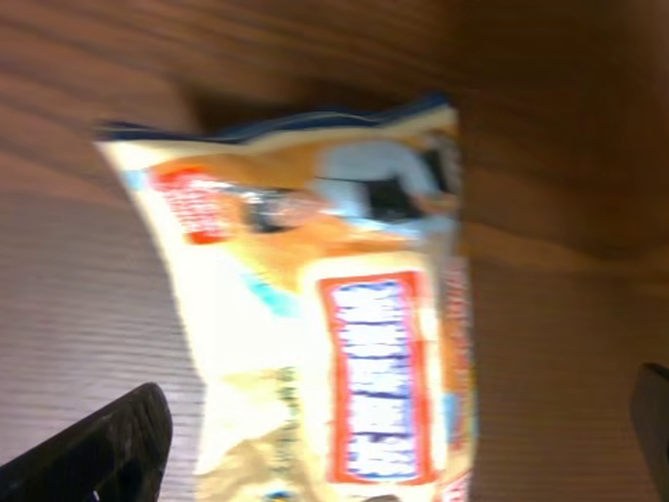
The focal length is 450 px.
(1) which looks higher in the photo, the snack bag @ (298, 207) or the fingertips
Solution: the snack bag @ (298, 207)
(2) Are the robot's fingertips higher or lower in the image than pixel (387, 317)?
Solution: lower
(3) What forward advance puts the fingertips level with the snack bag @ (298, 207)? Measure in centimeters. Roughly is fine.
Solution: 8
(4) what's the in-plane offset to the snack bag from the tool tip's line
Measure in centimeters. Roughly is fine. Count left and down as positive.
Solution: [+3, -2]
